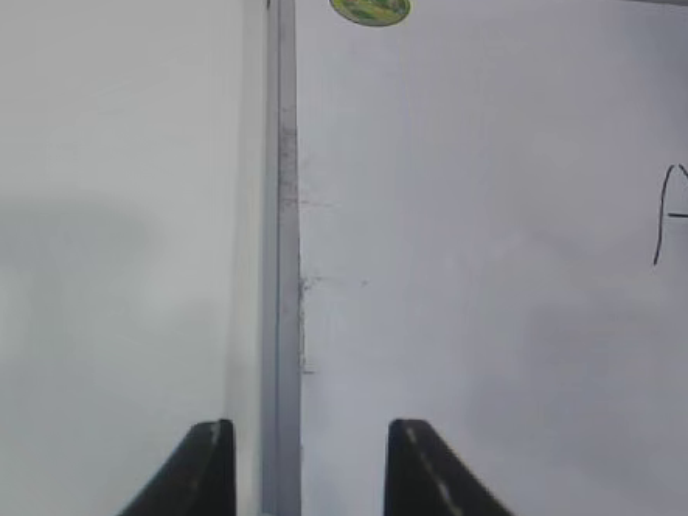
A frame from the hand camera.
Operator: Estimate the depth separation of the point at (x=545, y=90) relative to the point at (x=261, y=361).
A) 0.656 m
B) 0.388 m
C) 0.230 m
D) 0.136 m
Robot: D)
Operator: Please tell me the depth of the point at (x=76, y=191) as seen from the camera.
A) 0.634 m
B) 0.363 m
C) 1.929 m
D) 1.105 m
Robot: B)
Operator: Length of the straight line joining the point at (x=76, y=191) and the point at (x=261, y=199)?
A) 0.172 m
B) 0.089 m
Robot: B)
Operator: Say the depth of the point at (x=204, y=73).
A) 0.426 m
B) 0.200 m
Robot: A)
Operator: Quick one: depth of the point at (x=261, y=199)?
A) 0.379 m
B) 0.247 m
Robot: A)
